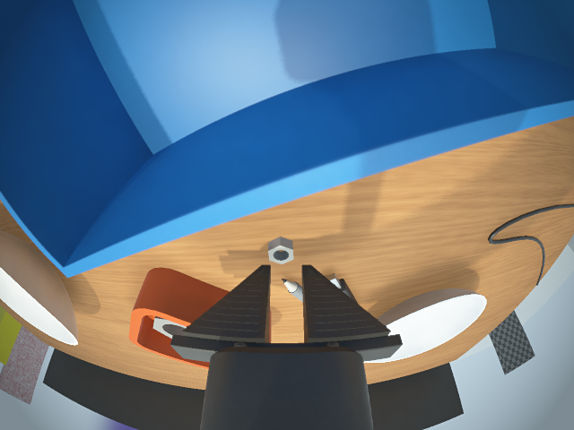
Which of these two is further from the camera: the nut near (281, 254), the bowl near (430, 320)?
the bowl

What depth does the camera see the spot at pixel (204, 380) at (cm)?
34.7 cm

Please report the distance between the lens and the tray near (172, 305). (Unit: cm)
12.4 cm

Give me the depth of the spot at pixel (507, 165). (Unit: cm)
9.7 cm

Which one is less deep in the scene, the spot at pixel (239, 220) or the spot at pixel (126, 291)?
the spot at pixel (239, 220)

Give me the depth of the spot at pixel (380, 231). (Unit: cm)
12.5 cm

